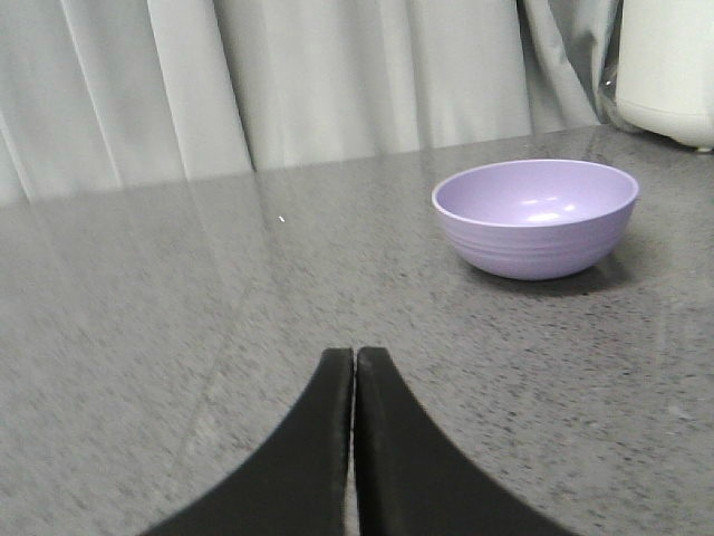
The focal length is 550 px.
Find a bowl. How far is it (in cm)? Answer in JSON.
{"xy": [511, 235], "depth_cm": 35.0}
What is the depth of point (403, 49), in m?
0.710
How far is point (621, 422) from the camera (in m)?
0.258
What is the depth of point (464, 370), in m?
0.305
